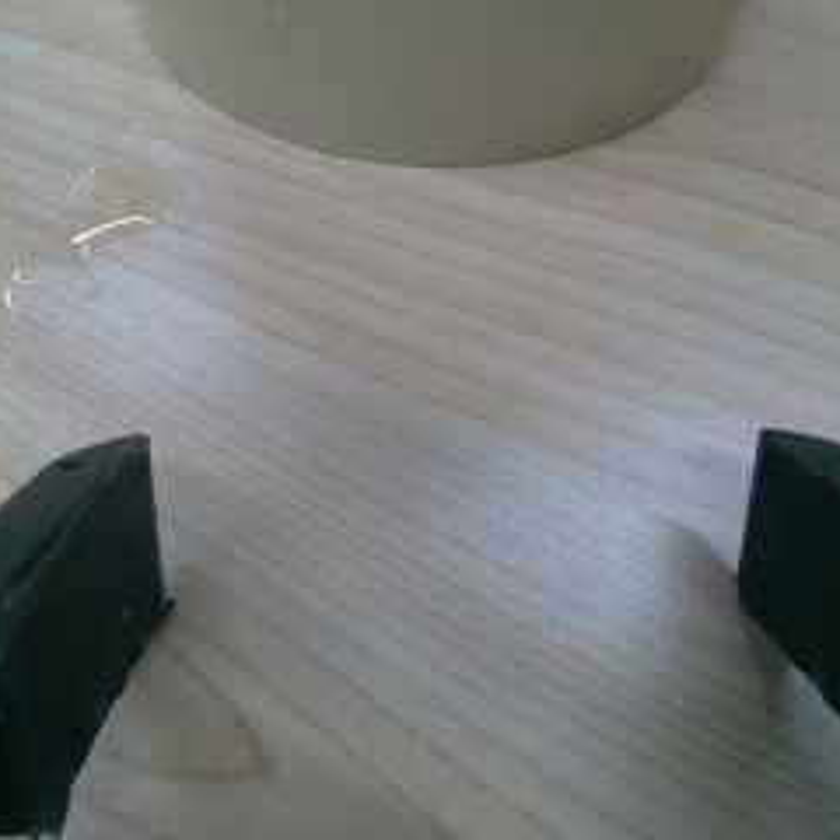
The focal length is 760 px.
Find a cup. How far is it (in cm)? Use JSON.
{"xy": [435, 82], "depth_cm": 12.5}
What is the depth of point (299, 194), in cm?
13.8
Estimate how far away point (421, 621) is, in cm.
10.1
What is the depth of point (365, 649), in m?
0.10
